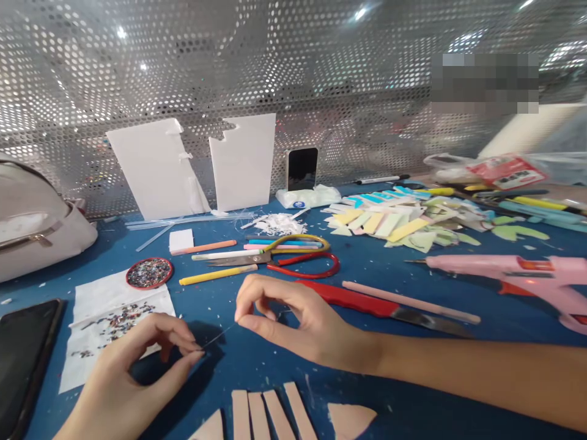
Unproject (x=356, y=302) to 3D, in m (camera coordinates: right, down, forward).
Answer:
(0.067, 0.130, 0.279)

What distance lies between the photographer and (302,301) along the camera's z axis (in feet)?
0.601

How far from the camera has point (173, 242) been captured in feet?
1.056

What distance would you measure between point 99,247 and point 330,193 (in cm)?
54.1

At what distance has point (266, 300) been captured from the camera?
219 millimetres

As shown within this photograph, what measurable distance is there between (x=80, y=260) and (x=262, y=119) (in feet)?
1.681

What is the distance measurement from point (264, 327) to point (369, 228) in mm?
306

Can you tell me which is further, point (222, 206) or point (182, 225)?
point (222, 206)

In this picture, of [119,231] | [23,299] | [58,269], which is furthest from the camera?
[119,231]

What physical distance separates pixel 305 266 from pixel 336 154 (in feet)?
1.444

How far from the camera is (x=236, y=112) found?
0.416 m

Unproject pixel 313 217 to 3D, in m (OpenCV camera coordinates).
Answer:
(0.036, -0.008, 0.466)

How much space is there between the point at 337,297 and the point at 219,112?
50.9 cm

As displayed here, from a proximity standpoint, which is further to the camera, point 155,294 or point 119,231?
point 119,231

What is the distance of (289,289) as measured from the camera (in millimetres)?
185

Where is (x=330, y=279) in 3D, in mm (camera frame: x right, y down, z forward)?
(46, 113, 318)

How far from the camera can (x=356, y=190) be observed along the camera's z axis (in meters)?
0.608

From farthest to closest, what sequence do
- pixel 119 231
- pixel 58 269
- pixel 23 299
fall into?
pixel 119 231 > pixel 58 269 > pixel 23 299

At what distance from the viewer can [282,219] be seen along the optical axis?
16.64 inches

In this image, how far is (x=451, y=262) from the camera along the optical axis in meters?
0.340

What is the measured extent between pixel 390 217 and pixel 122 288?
467 millimetres

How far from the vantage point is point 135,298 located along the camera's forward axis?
21.1 cm

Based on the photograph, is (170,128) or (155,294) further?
(170,128)
